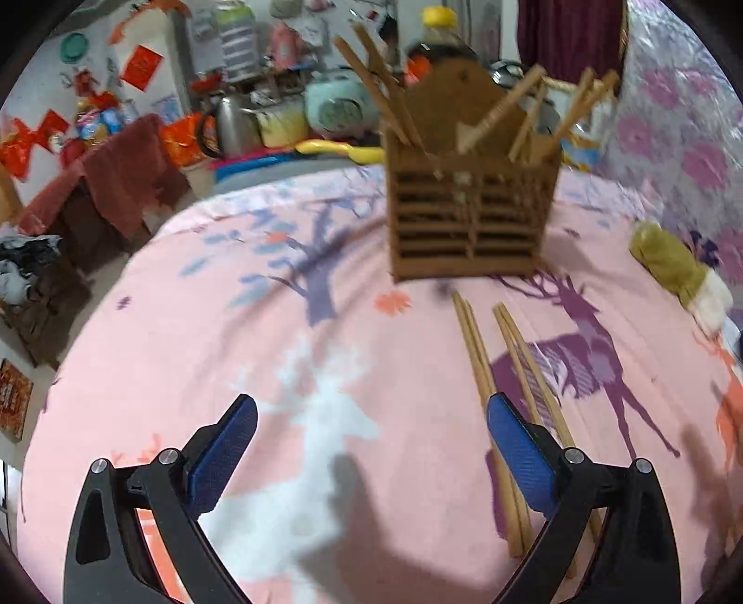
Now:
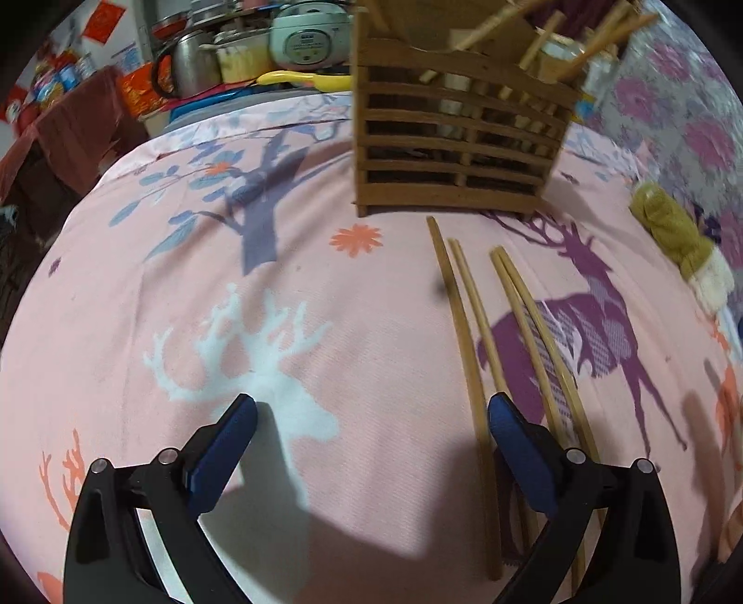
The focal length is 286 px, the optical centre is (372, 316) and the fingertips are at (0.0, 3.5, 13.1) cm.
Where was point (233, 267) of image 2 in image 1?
[301, 321]
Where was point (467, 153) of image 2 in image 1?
[473, 231]
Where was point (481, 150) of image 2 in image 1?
[483, 228]
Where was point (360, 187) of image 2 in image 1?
[394, 261]
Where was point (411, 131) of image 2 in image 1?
[430, 218]
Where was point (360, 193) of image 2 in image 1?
[394, 266]
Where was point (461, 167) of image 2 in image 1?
[469, 243]
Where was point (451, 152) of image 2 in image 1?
[461, 232]
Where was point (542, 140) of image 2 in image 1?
[532, 212]
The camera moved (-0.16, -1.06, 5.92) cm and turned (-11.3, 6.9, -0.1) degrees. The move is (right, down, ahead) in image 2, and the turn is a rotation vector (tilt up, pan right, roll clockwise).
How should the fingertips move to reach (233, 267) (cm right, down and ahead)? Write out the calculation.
Match in image 1: (301, 321)
Lens distortion: too large to triangulate
Depth by eye ≈ 15.0 cm
Right of the camera ≈ -8.1 cm
Down from the camera ≈ -2.8 cm
Offset = (right, down, depth) - fingertips = (-8.1, -2.8, 15.0) - (0.0, 3.5, 13.1) = (-8.1, -6.3, 1.9) cm
Between the fingers? no
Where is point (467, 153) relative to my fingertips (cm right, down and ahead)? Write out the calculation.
Match in image 1: (473, 231)
Lens distortion: too large to triangulate
Depth by eye ≈ 15.0 cm
Right of the camera ≈ 5.9 cm
Down from the camera ≈ -10.2 cm
Offset = (right, down, depth) - fingertips = (5.9, -10.2, 15.0) - (0.0, 3.5, 13.1) = (5.9, -13.7, 1.9) cm
Between the fingers? no
